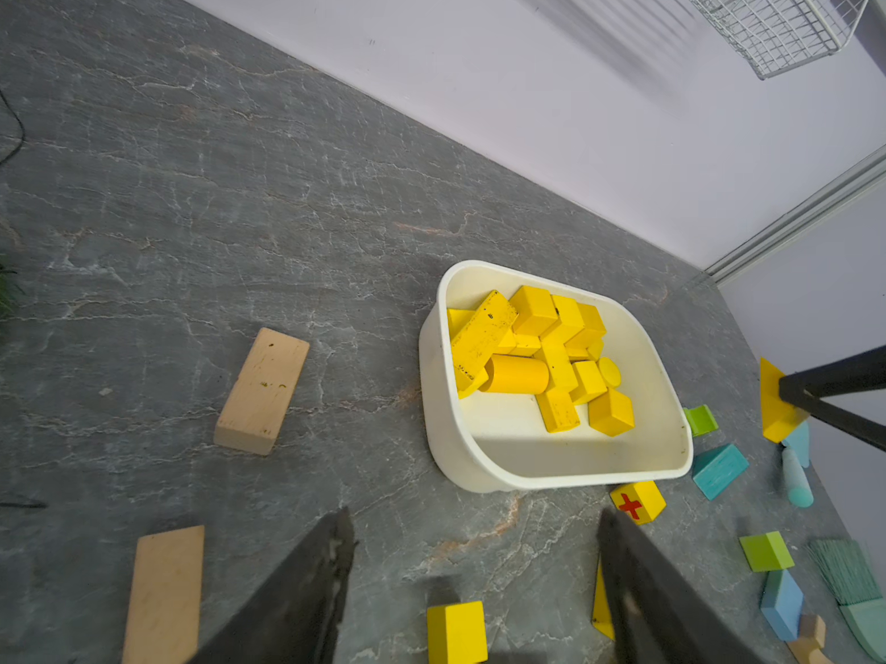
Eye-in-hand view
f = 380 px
1. If the small yellow cube @ 531,300 were moved to the opposite side of the gripper, would it then be to the right of the gripper from the camera's view?
No
2. Would turning the camera right swing it away from or toward the yellow block @ 611,409?
Toward
